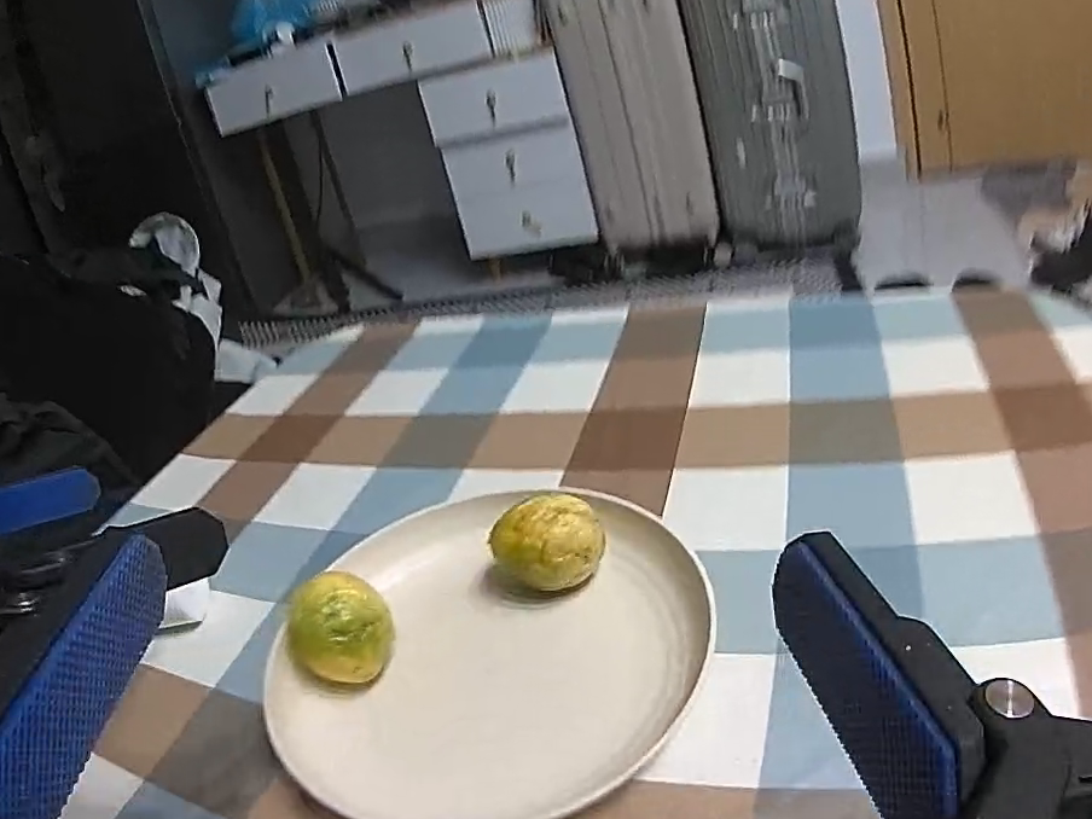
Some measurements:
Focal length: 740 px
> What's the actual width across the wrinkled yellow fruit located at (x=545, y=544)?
4.9 centimetres
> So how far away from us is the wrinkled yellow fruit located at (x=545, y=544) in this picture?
31.5 centimetres
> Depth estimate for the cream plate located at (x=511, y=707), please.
28.4 centimetres
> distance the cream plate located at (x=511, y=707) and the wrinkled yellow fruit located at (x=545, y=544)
7.4 centimetres
